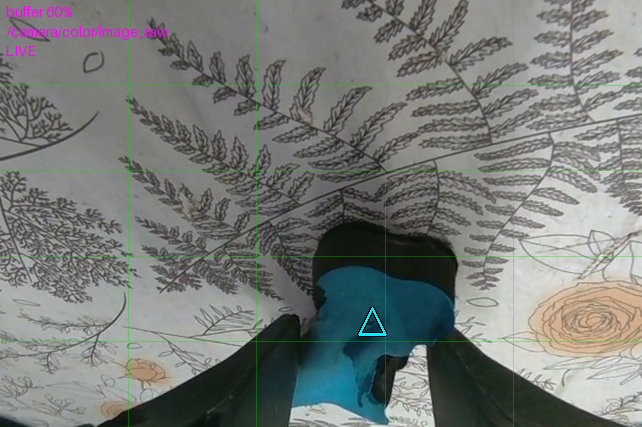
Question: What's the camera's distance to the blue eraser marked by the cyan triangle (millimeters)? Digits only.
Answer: 126

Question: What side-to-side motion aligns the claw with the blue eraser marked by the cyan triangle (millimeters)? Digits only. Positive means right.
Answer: +3

